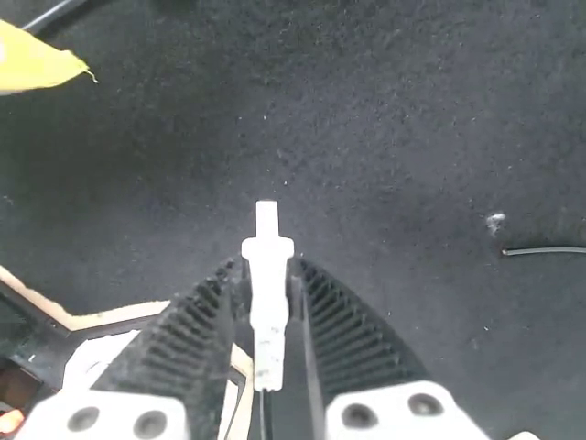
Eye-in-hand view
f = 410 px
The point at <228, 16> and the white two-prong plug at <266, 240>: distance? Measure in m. roughly 0.108 metres
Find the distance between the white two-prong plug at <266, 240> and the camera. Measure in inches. roughly 5.1 inches
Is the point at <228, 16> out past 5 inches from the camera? yes
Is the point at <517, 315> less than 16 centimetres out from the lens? no
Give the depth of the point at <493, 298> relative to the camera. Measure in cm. roughly 23.5 centimetres
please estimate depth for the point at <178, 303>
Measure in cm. roughly 10.2 centimetres
